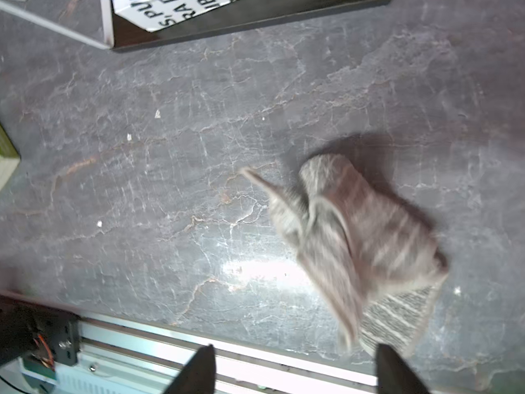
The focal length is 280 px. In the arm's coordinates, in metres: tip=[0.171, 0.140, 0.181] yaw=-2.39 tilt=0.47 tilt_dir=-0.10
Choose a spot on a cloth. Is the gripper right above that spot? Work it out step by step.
Cloth: at (371, 263)
Where the gripper would land: (345, 258)
Error right in the picture ≈ 0.018 m
Error up in the picture ≈ -0.007 m
Picture right, in the arm's axes = (cos(yaw), sin(yaw)) = (cos(-2.39), sin(-2.39)) = (-0.731, -0.683)
Picture up, in the arm's axes = (-sin(yaw), cos(yaw)) = (0.683, -0.731)
Move = error right × picture right + error up × picture up = 0.018 × (-0.731, -0.683) + (-0.007) × (0.683, -0.731) = (-0.018, -0.007) m
New position = tip + move = (0.171, 0.140) + (-0.018, -0.007) = (0.153, 0.133) m
Distance to move = √((-0.018)² + (-0.007)²) = 0.019 m
Lined up (within 0.02 m)? 0.019 < 0.02, so yes
